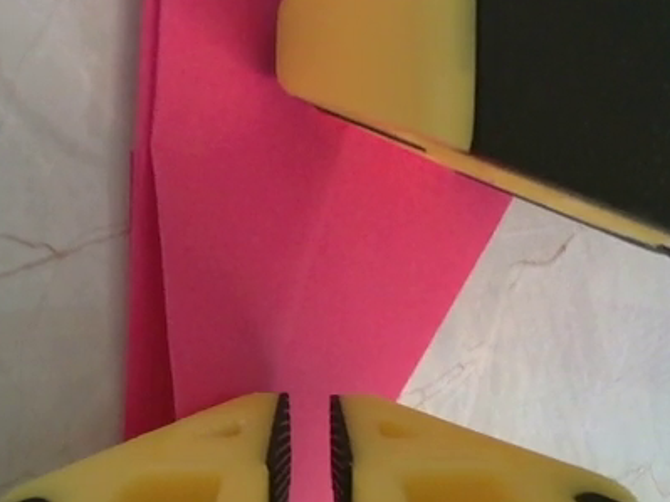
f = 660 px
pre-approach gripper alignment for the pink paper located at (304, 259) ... 0.1cm to the left, then 1.2cm up
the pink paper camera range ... 10.9cm
